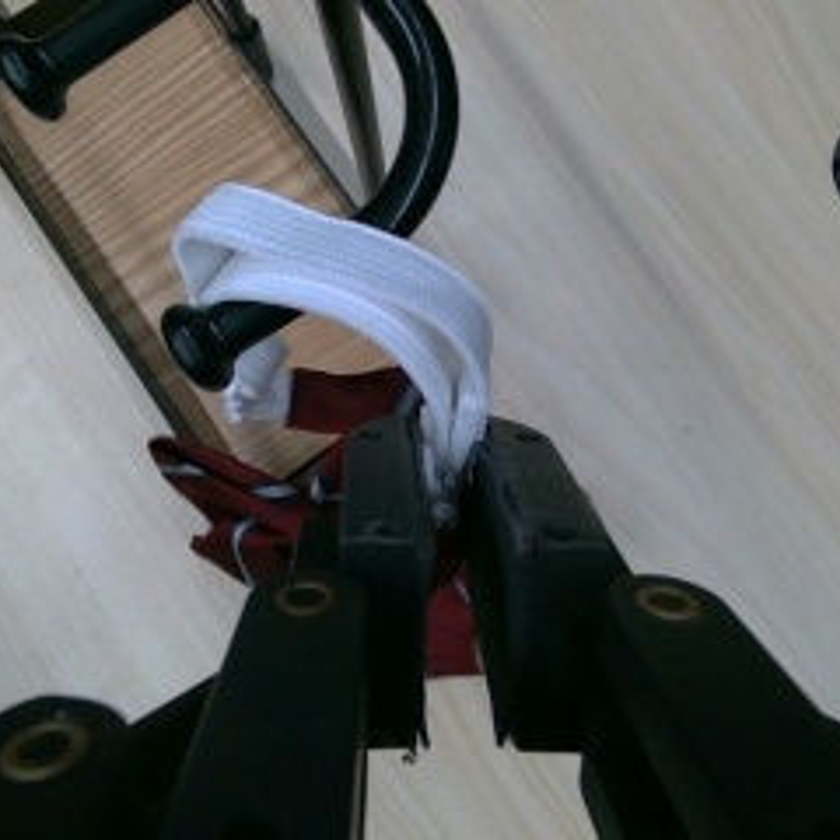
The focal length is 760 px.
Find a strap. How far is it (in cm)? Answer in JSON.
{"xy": [260, 253], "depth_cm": 8.8}
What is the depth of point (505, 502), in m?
0.083
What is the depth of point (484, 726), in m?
0.284
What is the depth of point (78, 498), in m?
0.293
